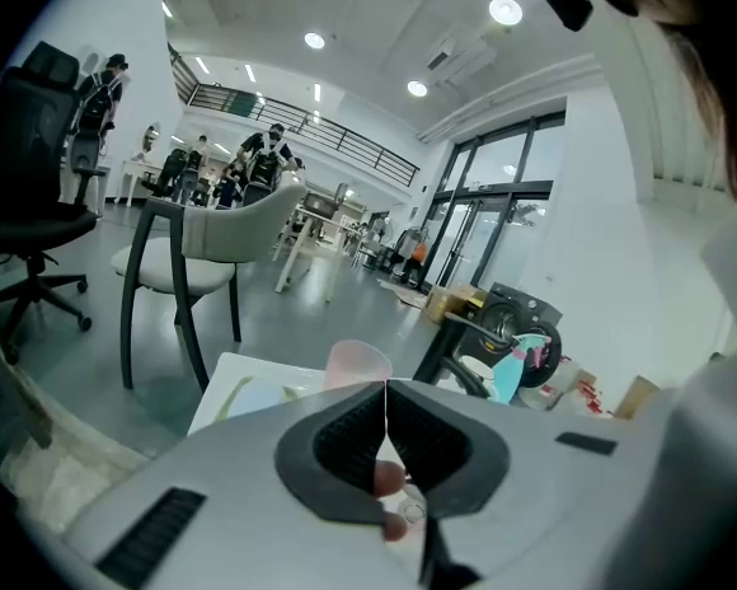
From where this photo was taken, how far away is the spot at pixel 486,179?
325 cm
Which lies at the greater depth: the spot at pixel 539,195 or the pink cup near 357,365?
the spot at pixel 539,195
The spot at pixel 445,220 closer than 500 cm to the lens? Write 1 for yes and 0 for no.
1
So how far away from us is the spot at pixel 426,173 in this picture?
491 cm
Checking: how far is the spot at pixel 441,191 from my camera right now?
459 cm
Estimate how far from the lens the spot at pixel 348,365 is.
25 cm
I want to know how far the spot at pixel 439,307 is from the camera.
259 cm
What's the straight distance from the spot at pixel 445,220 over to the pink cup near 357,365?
462 cm
